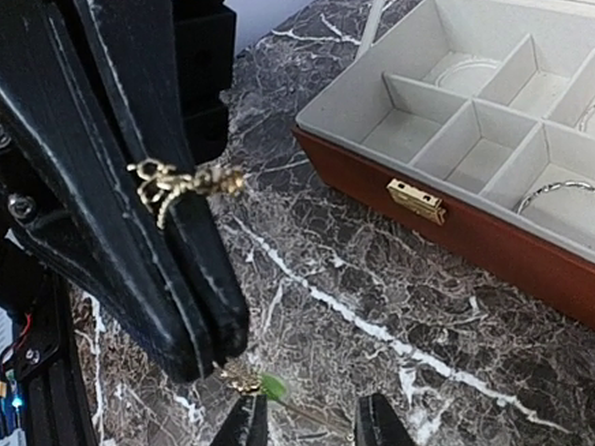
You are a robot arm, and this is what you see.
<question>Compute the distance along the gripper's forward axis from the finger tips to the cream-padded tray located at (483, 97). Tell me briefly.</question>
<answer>Roughly 0.228 m.</answer>
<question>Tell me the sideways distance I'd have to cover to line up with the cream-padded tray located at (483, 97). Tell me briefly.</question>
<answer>Approximately 0.115 m right.</answer>
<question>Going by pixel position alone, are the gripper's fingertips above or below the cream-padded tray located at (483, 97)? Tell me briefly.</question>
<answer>The gripper's fingertips appear below the cream-padded tray located at (483, 97) in the camera image.</answer>
